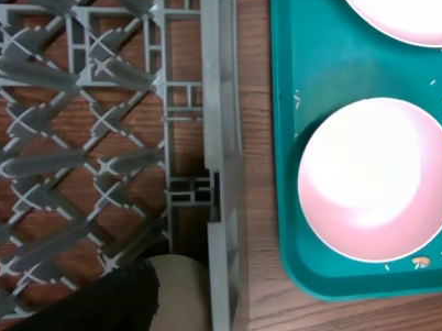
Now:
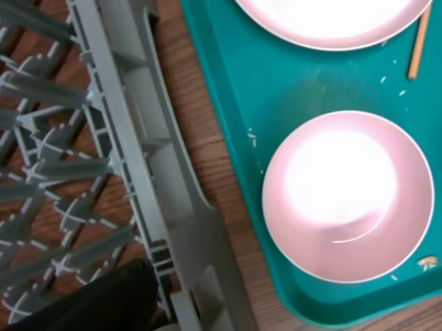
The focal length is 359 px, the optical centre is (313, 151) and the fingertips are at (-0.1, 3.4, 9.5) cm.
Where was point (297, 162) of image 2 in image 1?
[338, 135]
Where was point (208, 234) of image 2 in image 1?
[238, 179]
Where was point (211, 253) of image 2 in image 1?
[237, 197]
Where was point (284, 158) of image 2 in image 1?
[330, 128]
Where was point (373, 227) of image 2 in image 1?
[385, 216]
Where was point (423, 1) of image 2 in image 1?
out of view
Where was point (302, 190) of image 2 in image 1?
[332, 164]
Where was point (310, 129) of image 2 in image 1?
[363, 107]
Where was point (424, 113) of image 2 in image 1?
out of view
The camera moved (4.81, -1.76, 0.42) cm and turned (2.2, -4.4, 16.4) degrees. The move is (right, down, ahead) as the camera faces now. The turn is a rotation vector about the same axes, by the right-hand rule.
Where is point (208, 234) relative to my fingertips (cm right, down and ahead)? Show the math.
Same point in image 1: (238, 179)
Lens distortion: small
With the camera's turn undone = (238, 179) rotated by (-2.2, 4.4, -16.4) degrees = (278, 208)
Shift in x = 278 - 208 = 70 px
Pixels from centre = 278 - 313 = -35 px
Depth = (focal length * move right - pixels from centre * move ahead) / shift = (359 * 4.81 - (-35) * 0.42) / 70 = (1726.79 - (-14.7)) / 70 = 1741.49 / 70 = 24.9 cm
Right of the camera = (x - centre x) * depth / focal length = (208 - 313) * 24.9 / 359 = -7.3 cm
Down from the camera = (y - centre y) * depth / focal length = (234 - 151) * 24.9 / 359 = 5.8 cm
Offset = (right, down, depth) - fingertips = (-7.3, 5.8, 24.9) - (-0.1, 3.4, 9.5) = (-7.2, 2.4, 15.4) cm
Would closing now pinch that exact spot? no
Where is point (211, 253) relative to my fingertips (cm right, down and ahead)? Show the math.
Same point in image 1: (237, 197)
Lens distortion: small
With the camera's turn undone = (237, 197) rotated by (-2.2, 4.4, -16.4) degrees = (282, 226)
Shift in x = 282 - 211 = 71 px
Pixels from centre = 282 - 313 = -31 px
Depth = (focal length * move right - pixels from centre * move ahead) / shift = (359 * 4.81 - (-31) * 0.42) / 71 = (1726.79 - (-13.02)) / 71 = 1739.81 / 71 = 24.5 cm
Right of the camera = (x - centre x) * depth / focal length = (211 - 313) * 24.5 / 359 = -7.0 cm
Down from the camera = (y - centre y) * depth / focal length = (253 - 151) * 24.5 / 359 = 7.0 cm
Offset = (right, down, depth) - fingertips = (-7.0, 7.0, 24.5) - (-0.1, 3.4, 9.5) = (-6.9, 3.6, 15.0) cm
Would closing now pinch that exact spot? no
